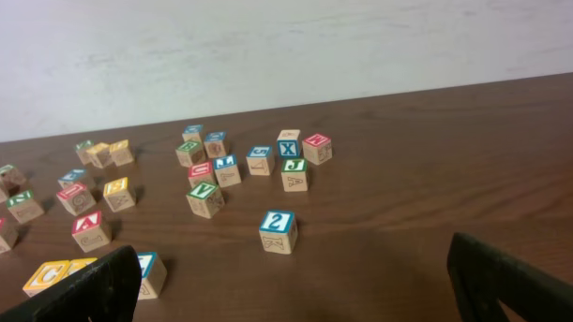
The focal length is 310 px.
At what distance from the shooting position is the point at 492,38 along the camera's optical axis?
1.748ft

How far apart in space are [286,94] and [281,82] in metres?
0.025

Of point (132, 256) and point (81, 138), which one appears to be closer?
point (132, 256)

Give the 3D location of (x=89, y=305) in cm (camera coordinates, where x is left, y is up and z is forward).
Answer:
(4.7, -3.4, 7.2)

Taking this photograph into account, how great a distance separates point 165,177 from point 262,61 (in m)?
0.278

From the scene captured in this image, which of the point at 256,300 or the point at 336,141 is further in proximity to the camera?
the point at 336,141

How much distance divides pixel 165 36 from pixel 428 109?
488mm

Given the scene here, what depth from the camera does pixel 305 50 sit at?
0.557m

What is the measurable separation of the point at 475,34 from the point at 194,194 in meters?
0.543

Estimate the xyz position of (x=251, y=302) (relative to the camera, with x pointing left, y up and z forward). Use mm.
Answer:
(30, -124, 267)

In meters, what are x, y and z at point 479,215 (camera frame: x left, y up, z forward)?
(-0.198, -0.056, 0.311)

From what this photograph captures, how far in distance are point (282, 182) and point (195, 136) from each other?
0.633 ft

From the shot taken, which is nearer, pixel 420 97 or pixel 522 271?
pixel 522 271

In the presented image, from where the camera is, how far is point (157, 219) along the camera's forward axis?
0.380m

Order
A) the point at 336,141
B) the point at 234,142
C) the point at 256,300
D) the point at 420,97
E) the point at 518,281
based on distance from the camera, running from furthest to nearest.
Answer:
the point at 420,97 > the point at 234,142 > the point at 336,141 > the point at 256,300 > the point at 518,281

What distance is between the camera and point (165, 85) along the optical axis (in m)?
0.606

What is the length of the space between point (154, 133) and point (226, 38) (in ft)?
0.771

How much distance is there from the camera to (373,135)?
47.5cm

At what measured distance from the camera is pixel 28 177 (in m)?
0.526

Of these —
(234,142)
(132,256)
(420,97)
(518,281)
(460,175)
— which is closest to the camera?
(518,281)

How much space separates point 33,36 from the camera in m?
0.564

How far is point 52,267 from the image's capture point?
0.969 feet

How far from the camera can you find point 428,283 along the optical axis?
258 millimetres
